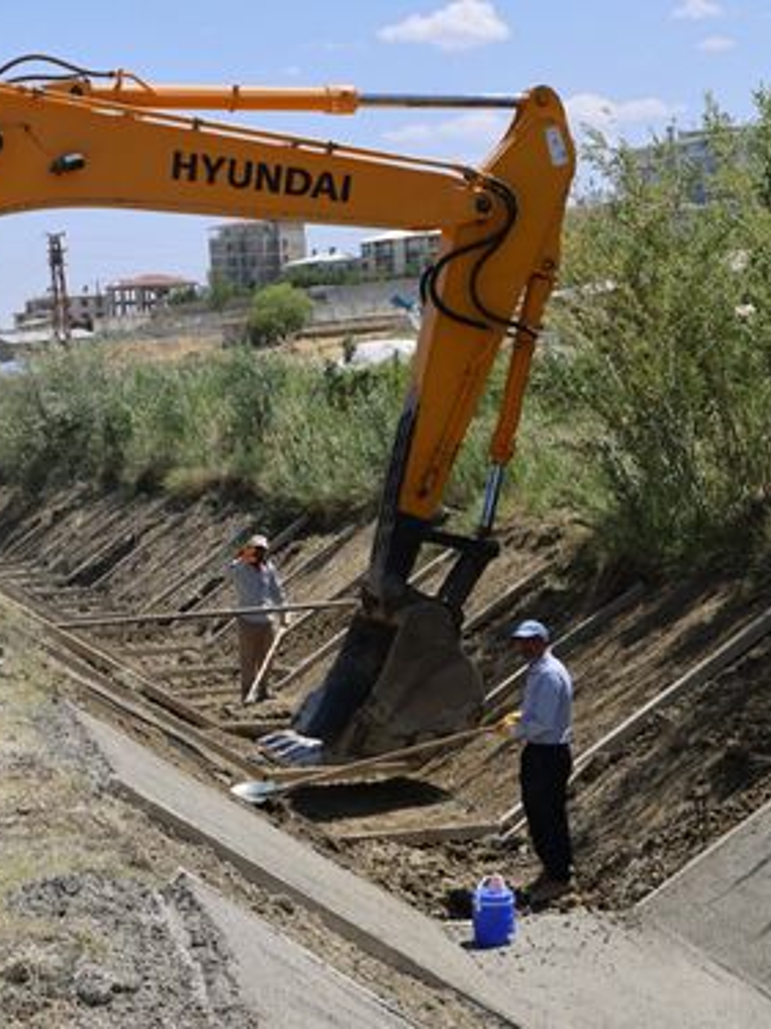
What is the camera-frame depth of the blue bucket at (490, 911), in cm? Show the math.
Edge pixels: (494, 873), (494, 948)
Real size parallel to the image plane ≈ 41.4 cm
Size in the image = 948 - 873 = 75 px
Focal length ≈ 2090 px
Depth = focal length × real size / size in the image = 2090 × 41.4 / 75 = 1153.7 cm
